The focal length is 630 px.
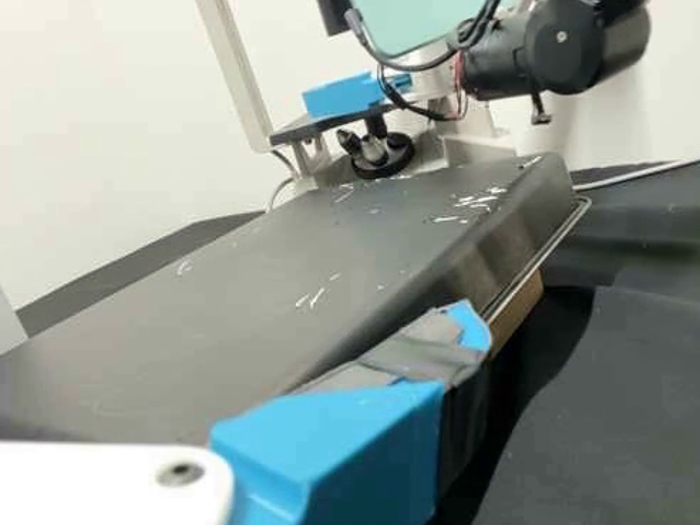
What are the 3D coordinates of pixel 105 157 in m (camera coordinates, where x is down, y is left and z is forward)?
(-0.194, 0.448, 1.192)

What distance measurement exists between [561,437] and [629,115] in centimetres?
48.8

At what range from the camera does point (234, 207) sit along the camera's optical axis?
3.988 feet

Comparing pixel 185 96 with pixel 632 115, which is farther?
pixel 185 96

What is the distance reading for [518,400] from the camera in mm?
372

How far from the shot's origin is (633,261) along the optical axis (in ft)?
1.586

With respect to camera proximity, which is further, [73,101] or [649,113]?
[73,101]

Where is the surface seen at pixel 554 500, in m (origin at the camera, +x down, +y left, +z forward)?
(0.109, -0.094, 0.294)

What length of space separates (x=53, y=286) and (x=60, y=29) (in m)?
0.447

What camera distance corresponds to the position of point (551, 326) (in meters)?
0.435

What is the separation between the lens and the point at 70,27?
114.4cm

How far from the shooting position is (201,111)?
1.153 m

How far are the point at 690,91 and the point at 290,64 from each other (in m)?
0.577

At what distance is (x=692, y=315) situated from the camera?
1.280ft

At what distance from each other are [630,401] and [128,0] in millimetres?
1088

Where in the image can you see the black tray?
(278,305)

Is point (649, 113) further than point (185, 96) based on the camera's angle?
No

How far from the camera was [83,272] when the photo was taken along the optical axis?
1.158 metres
